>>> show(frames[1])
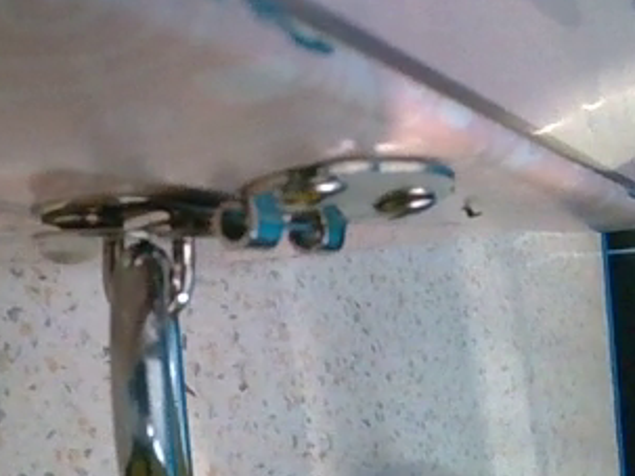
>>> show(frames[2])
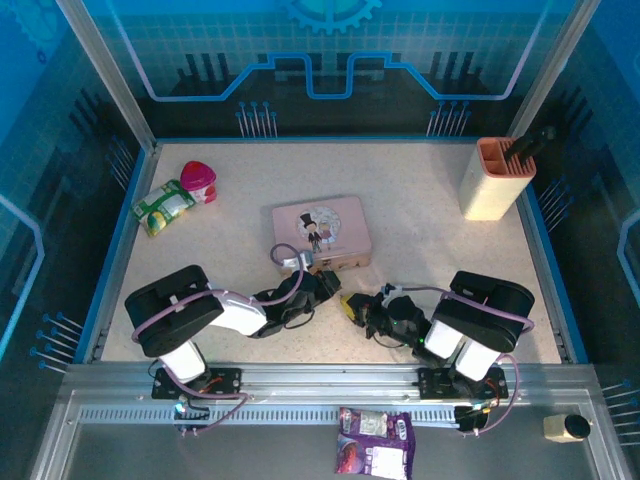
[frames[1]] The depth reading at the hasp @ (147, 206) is 6.6 centimeters.
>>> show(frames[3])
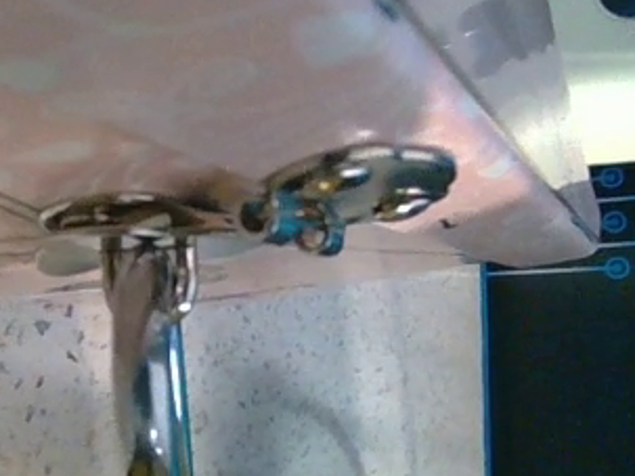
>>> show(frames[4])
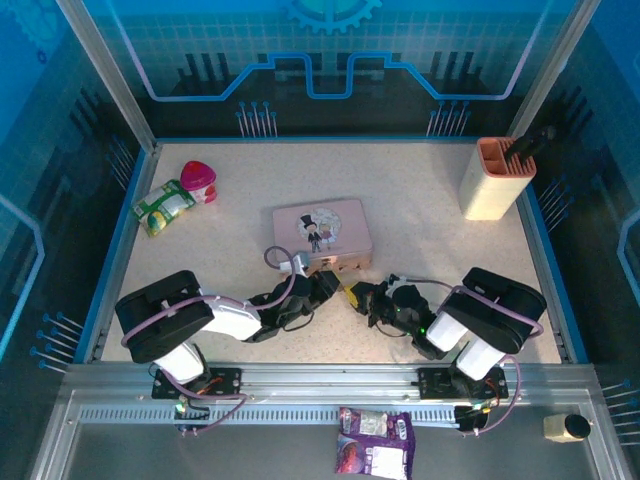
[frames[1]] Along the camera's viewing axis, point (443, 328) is 30.8 centimeters out.
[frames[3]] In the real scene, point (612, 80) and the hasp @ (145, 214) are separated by 44.0 centimeters, point to point.
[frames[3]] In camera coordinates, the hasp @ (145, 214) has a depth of 6.8 centimeters.
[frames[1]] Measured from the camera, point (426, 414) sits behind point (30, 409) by 15.4 centimeters.
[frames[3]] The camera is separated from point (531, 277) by 68.9 centimeters.
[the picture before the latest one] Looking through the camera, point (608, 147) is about 52.3 centimeters away.
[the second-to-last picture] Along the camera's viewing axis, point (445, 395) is 50.2 centimeters out.
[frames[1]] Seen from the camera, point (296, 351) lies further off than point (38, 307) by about 7.7 centimeters.
